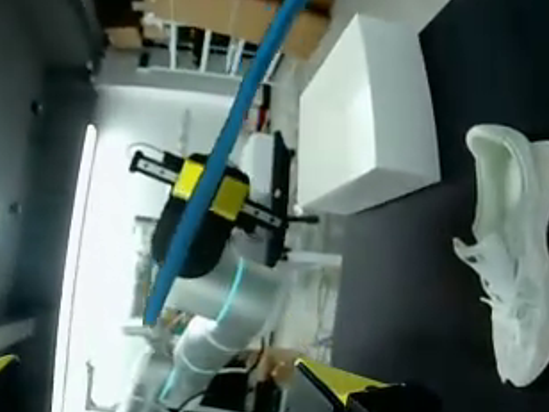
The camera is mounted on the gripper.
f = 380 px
3D dist the point at (401, 364) to the point at (294, 116) ... 3.74m.
the point at (294, 116) z-depth ... 4.15m.
the point at (376, 100) z-depth ... 0.60m.
camera-to-point at (40, 337) distance ... 4.02m.
